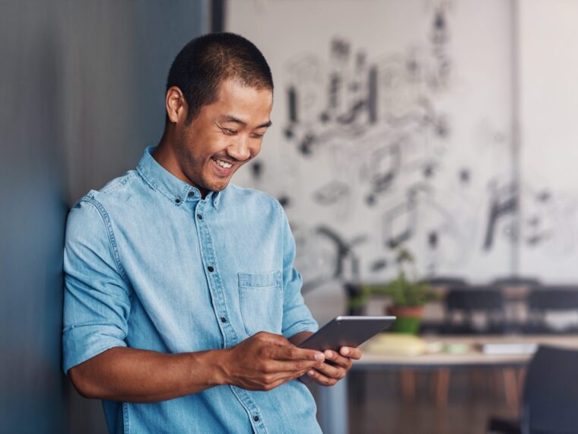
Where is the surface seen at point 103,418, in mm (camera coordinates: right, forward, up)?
(-494, 1907, -537)

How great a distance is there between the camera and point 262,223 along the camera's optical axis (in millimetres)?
1622

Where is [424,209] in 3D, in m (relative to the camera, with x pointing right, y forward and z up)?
(1.55, 8.34, 0.09)

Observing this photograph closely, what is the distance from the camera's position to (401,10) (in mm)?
8446

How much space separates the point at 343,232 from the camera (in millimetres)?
8367

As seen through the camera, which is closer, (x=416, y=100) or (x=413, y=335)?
(x=413, y=335)

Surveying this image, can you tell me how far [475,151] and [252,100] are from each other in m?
7.36

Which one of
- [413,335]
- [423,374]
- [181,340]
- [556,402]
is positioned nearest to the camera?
[181,340]

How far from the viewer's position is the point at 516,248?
8.29 m

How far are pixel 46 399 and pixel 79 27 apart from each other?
728mm

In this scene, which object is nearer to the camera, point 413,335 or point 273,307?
point 273,307

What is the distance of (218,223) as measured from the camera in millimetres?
1534

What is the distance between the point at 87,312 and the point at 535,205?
7.68 metres

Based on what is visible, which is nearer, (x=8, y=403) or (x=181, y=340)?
(x=8, y=403)

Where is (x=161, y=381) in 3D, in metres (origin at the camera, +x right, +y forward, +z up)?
(-0.23, 1.28, -0.29)

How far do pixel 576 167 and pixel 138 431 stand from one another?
788 centimetres

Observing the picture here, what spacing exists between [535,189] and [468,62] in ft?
5.38

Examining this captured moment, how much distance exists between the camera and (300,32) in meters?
8.42

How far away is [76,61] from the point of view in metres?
1.43

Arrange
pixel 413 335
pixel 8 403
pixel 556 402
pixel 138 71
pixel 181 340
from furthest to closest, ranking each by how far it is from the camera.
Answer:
pixel 413 335, pixel 556 402, pixel 138 71, pixel 181 340, pixel 8 403

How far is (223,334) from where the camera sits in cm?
142

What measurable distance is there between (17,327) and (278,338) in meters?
0.44

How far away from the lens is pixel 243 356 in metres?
1.26
